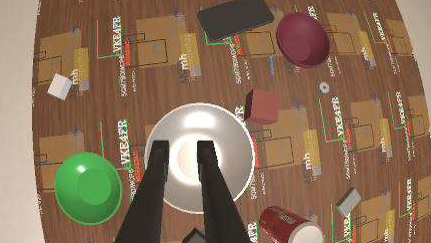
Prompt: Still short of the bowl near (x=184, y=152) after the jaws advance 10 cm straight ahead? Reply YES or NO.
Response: YES

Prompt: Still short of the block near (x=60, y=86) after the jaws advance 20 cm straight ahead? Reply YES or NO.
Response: YES

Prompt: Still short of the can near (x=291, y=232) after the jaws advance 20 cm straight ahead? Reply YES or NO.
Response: NO

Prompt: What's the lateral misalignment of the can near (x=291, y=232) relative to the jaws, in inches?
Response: That's 5.4 in right.

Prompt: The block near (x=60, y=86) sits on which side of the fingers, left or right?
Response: Left, no doubt.

